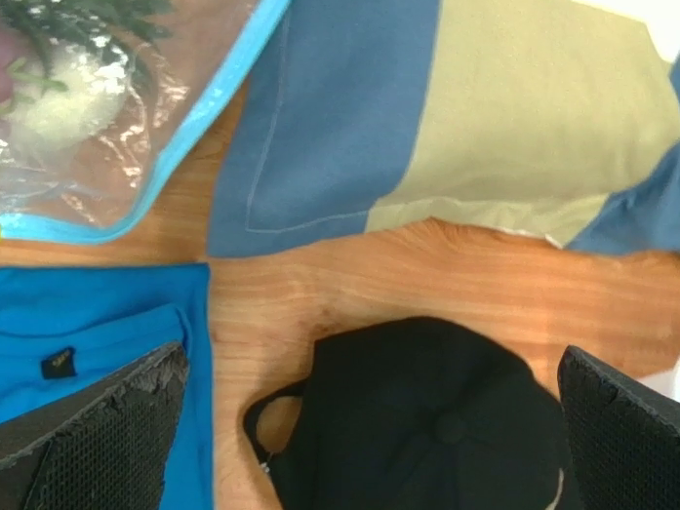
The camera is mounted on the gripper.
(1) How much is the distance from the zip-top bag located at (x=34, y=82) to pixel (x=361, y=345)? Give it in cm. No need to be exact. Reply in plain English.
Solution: Straight-line distance, the zip-top bag located at (x=34, y=82) to pixel (x=361, y=345): 22 cm.
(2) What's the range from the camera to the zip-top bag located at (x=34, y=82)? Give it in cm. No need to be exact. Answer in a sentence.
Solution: The distance between the lens and the zip-top bag located at (x=34, y=82) is 31 cm.
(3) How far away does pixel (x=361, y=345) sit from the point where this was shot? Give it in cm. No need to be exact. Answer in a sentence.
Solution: The image puts pixel (x=361, y=345) at a depth of 39 cm.
